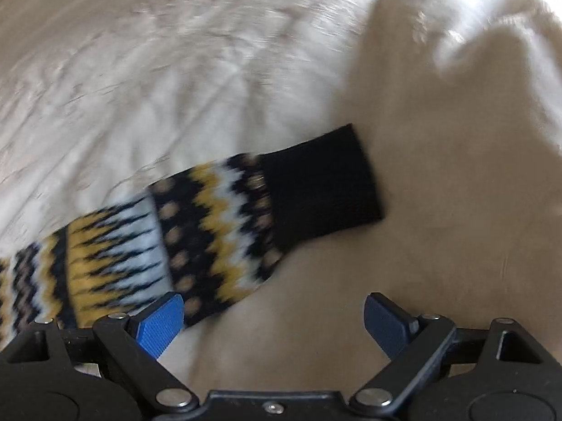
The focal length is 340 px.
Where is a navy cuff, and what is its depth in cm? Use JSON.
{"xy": [322, 190], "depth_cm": 20.5}
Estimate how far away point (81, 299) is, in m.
0.215
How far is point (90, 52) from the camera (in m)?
0.472
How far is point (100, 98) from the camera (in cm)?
39.1
